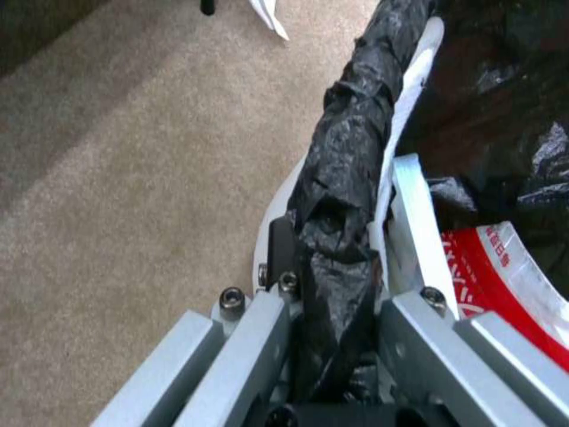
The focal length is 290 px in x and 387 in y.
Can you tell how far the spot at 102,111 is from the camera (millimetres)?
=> around 415 millimetres
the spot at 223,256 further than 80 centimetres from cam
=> nope
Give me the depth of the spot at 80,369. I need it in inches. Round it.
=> around 13 inches
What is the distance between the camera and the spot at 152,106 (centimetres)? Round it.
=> around 44 centimetres
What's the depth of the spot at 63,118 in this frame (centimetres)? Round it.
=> around 40 centimetres
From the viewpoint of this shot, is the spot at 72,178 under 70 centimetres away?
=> yep
